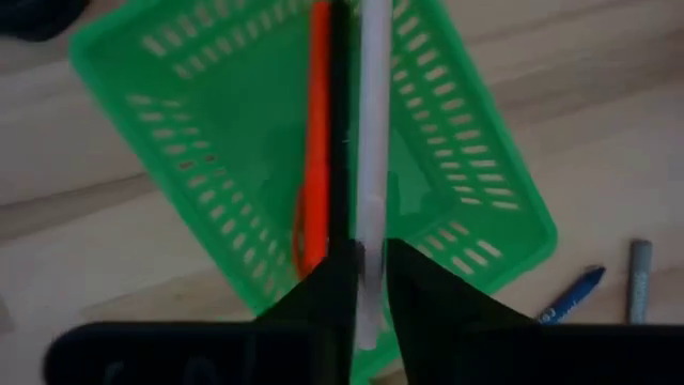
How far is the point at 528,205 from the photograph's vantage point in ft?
0.440

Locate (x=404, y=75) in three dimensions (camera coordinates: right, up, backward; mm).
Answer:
(27, 54, -155)

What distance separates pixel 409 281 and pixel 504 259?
0.265 feet

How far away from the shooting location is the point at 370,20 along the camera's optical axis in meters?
0.091

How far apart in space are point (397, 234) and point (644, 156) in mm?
158

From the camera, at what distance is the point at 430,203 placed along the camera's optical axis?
184mm

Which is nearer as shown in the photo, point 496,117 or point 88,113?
point 496,117

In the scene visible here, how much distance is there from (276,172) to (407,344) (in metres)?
0.113

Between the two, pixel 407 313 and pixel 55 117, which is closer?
pixel 407 313

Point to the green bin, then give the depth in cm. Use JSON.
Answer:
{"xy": [160, 118], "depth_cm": 13.4}

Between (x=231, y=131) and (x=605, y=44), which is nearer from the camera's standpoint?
(x=231, y=131)

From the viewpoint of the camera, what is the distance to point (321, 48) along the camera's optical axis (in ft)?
0.514

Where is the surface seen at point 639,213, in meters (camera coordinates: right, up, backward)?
(0.180, -0.011, -0.208)

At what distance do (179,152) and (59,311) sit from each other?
11.3 cm

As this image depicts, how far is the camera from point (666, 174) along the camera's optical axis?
20.7 cm

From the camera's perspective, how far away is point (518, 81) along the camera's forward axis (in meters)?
0.186

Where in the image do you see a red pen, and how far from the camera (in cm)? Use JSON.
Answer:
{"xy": [319, 139], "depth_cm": 16.0}

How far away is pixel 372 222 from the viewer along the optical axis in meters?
0.099

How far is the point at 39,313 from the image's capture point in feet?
0.551

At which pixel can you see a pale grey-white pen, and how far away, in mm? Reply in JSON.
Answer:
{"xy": [373, 160], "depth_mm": 96}
